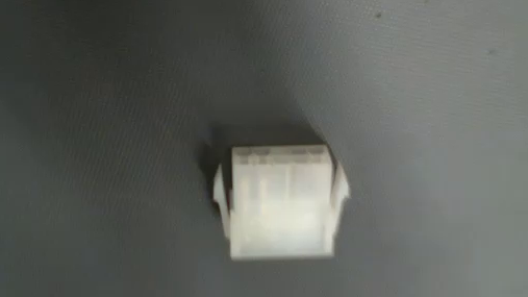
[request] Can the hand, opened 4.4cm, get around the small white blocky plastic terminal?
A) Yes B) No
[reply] A)
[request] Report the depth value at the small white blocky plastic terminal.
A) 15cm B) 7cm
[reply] A)
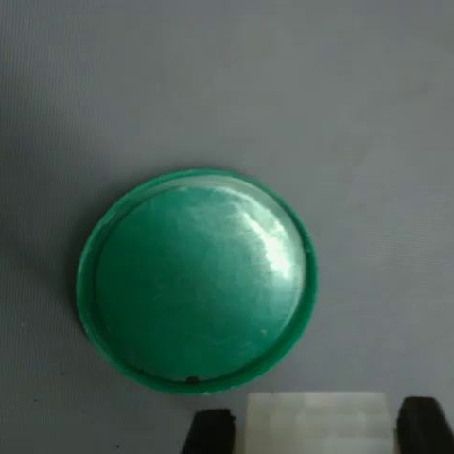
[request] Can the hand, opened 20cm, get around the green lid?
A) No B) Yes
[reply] B)
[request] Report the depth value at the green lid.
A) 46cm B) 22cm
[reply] B)
